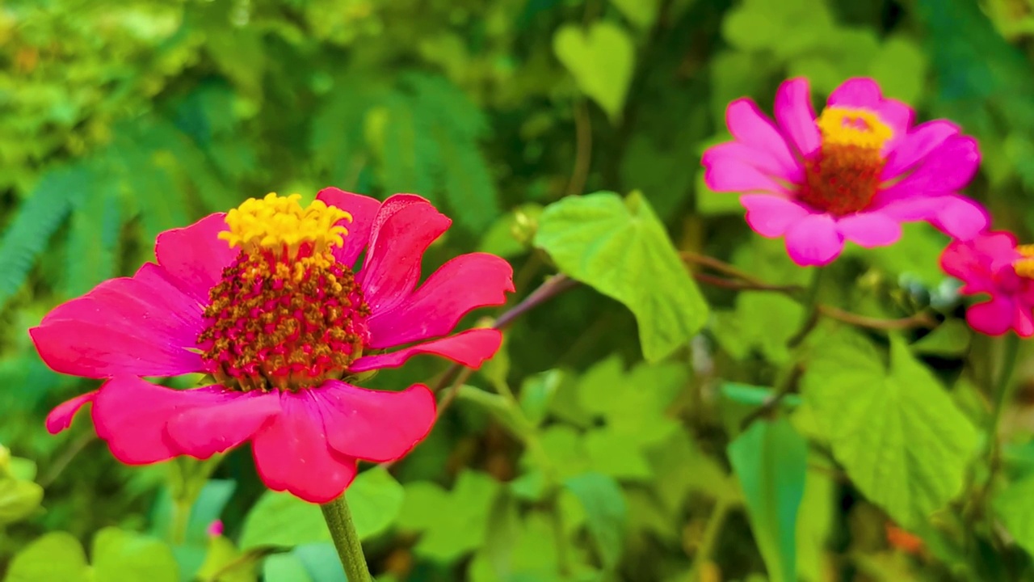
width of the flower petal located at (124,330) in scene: 1.1 cm.
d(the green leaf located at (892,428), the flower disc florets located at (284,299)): 9.0 cm.
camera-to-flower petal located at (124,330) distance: 13.8 cm.
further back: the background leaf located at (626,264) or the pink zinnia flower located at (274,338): The background leaf.
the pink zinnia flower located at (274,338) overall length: 5.6 cm.
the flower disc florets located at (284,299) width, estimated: 2.0 cm.
